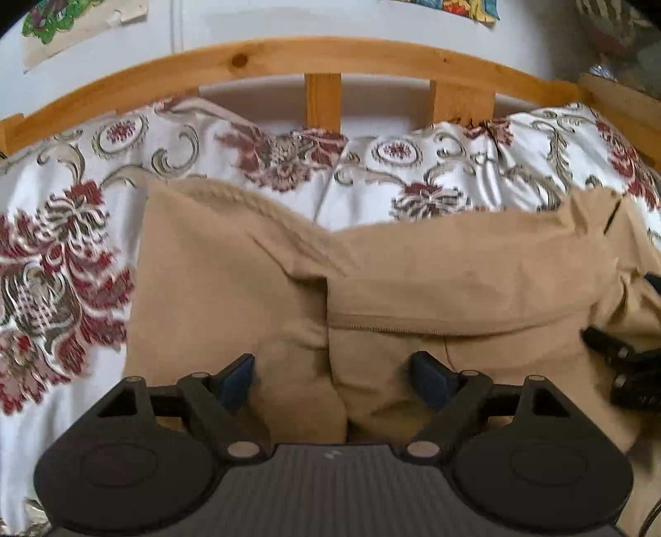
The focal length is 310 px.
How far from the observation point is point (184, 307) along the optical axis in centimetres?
15.9

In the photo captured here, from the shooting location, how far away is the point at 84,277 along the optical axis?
0.174 m

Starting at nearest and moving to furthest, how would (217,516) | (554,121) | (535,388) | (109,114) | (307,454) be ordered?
(217,516), (307,454), (535,388), (109,114), (554,121)

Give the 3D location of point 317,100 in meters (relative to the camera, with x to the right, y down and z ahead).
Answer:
(-0.021, -0.251, 0.357)

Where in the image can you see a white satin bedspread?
[62, 247]

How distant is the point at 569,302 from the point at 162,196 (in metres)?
0.271

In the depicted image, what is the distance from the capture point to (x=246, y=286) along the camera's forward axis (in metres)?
0.162

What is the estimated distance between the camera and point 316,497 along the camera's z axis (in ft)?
0.151

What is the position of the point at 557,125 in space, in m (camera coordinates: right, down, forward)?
(0.341, -0.246, 0.324)

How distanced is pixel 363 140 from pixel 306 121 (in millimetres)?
83

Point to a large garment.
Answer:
(413, 281)

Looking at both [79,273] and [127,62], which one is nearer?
[79,273]

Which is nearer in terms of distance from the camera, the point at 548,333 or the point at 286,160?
the point at 548,333

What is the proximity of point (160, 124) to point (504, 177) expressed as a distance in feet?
1.266

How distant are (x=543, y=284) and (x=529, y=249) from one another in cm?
2.8

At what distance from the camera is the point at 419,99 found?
15.52 inches

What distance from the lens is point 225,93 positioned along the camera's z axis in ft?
1.070

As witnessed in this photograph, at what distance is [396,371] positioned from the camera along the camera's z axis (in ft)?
0.467

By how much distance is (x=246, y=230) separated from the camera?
0.170 metres
